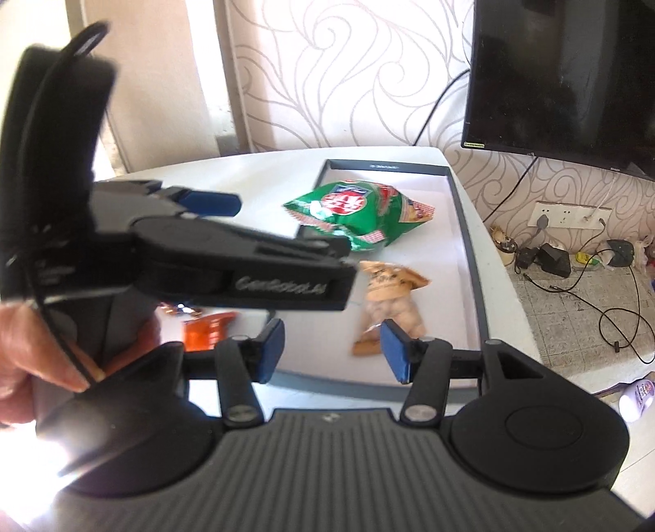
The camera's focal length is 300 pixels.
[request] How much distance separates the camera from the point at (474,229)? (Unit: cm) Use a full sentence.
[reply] Seen from the camera, the point at (474,229) lies at a depth of 34.6 centimeters.
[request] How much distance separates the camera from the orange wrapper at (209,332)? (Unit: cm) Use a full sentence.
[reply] Seen from the camera, the orange wrapper at (209,332) lies at a depth of 24.1 centimeters.
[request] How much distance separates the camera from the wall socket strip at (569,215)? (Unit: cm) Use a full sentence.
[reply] Seen from the camera, the wall socket strip at (569,215) lies at a depth of 69.9 centimeters.
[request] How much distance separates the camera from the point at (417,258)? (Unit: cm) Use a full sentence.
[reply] Seen from the camera, the point at (417,258) lies at a depth of 31.5 centimeters.
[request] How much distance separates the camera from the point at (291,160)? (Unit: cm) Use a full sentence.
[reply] Seen from the camera, the point at (291,160) lies at a depth of 49.8 centimeters.
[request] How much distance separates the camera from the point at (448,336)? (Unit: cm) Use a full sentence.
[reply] Seen from the camera, the point at (448,336) lies at a depth of 24.6 centimeters.
